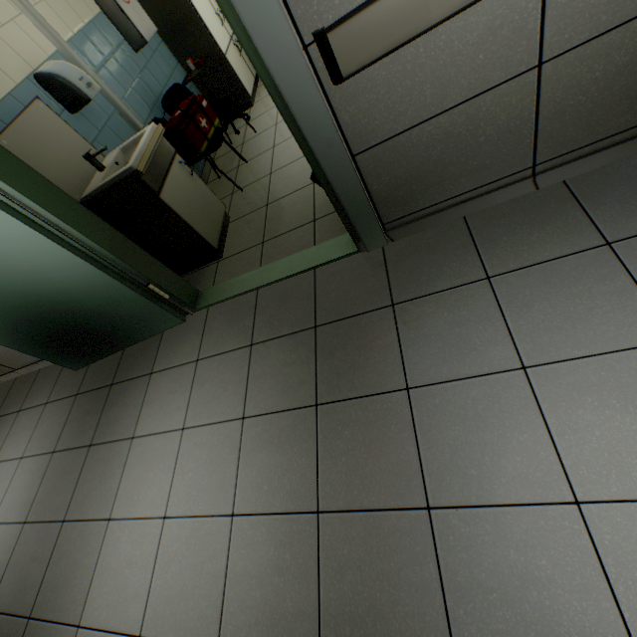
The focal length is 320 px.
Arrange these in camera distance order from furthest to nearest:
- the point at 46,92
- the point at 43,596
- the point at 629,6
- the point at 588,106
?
the point at 46,92 → the point at 43,596 → the point at 588,106 → the point at 629,6

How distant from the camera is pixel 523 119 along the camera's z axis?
146 cm

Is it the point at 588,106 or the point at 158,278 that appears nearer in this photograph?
the point at 588,106

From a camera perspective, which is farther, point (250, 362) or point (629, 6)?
point (250, 362)

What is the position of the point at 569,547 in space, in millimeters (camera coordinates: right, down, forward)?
(828, 756, 1050)

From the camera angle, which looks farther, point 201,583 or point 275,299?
point 275,299

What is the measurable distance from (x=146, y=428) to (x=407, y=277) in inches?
82.0

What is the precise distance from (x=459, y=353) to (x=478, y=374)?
0.42 feet

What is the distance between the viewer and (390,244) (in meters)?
2.06

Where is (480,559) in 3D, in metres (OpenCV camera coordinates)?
(0.58, 0.86, 1.14)

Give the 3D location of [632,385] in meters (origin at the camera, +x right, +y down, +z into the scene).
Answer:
(1.16, 0.25, 1.17)

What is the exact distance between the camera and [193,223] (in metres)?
2.64

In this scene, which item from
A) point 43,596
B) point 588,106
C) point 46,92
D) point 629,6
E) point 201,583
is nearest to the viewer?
point 629,6

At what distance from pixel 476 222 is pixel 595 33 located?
32.7 inches

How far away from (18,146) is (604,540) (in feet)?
11.9

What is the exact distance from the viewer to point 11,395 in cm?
361

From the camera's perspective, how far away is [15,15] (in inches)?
92.6

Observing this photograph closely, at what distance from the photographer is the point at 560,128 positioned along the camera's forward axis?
1.50 m

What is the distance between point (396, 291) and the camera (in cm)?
186

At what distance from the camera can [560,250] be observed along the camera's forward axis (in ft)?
5.03

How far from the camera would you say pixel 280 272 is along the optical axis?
7.87 feet

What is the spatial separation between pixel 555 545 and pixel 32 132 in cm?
366

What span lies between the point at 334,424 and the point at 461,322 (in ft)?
2.69
